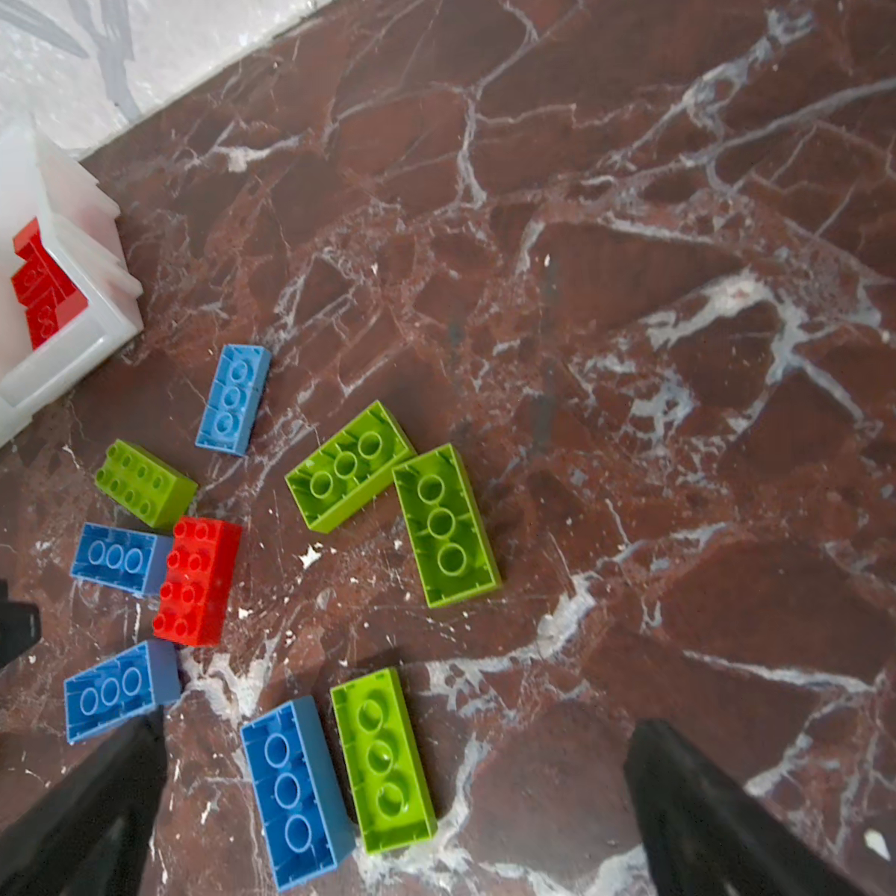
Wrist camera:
**How far must the end effector travel sideways and vertically to aim directly at the green brick near (395, 813)?**
0.2 inches to the right and 5.6 inches down, roughly.

**How far must I push the gripper forward so the fingertips line up with the blue lego near (236, 393)?**
The blue lego near (236, 393): 9.3 inches.

**Where is the blue brick near (290, 767) relative to my fingertips, in my own frame?**
Move 1.7 inches to the left, 5.6 inches down and 3.4 inches forward.

**If I wanted my jaws lined up with the blue lego near (236, 393), how far would I slide sideways?**
Around 3.6 inches to the left.

**fingertips to the green lego near (455, 561) under 3 inches? Reply YES or NO.**
NO.

